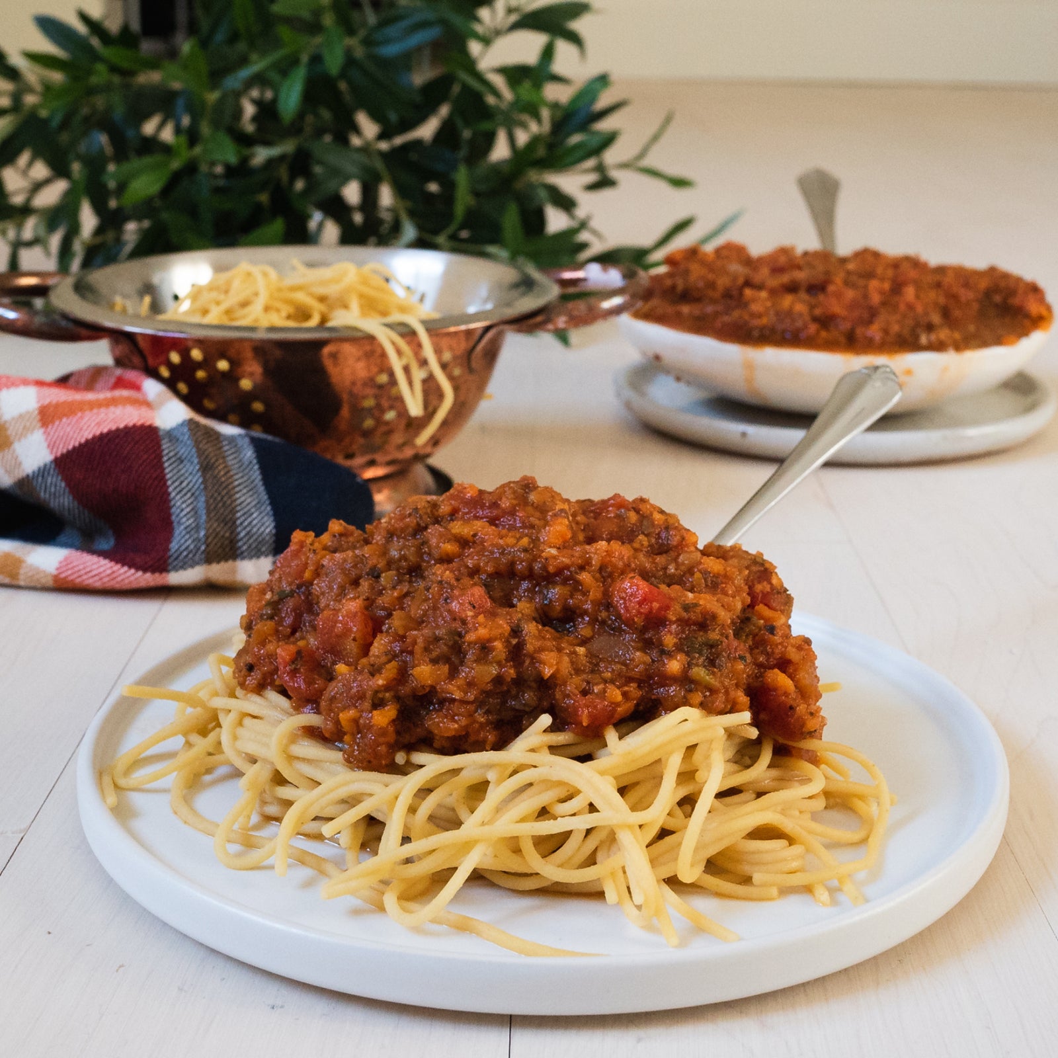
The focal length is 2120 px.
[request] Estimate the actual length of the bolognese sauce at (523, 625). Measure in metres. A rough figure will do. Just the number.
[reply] 0.14
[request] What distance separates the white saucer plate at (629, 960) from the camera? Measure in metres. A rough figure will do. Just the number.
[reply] 0.45
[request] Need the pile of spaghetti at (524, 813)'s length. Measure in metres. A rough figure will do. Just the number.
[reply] 0.19
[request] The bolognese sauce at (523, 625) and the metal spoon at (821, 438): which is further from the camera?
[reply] metal spoon
